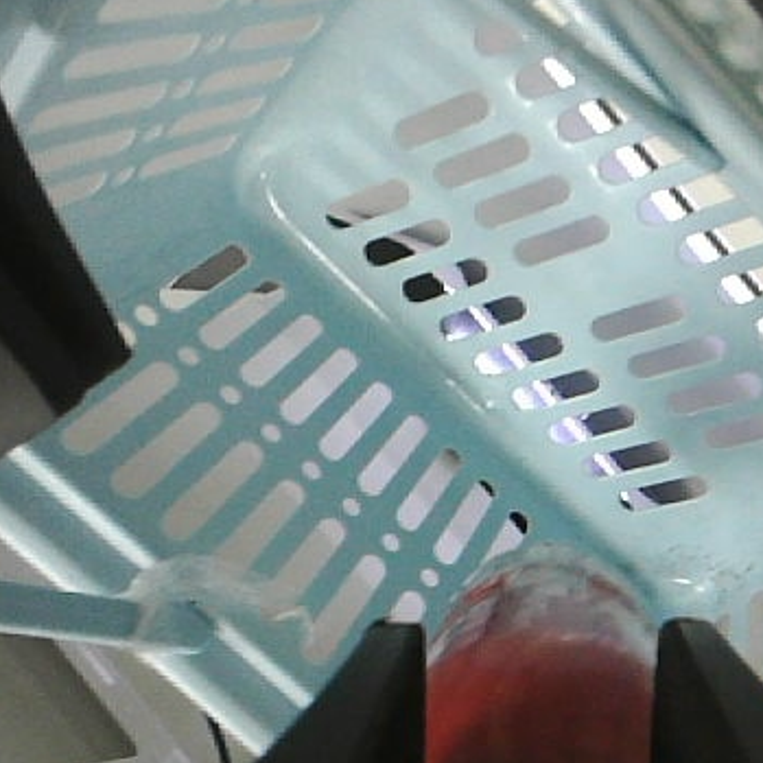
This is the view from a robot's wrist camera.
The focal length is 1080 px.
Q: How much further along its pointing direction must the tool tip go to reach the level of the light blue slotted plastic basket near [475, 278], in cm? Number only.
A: 26.1
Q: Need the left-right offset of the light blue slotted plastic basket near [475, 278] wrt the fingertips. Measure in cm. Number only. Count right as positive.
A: -1.8
